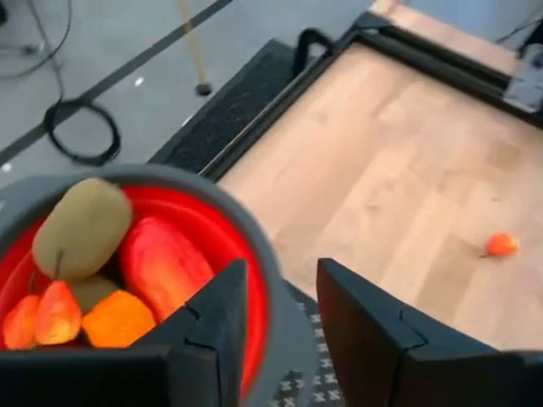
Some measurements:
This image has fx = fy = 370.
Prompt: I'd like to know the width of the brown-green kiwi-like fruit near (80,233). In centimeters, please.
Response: 4.6 cm

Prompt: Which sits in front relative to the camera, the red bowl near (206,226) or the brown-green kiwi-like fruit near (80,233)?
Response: the brown-green kiwi-like fruit

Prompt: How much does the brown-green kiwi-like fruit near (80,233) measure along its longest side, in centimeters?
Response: 7.0 cm

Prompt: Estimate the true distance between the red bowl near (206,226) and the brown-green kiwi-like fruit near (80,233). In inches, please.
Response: 3.4 in

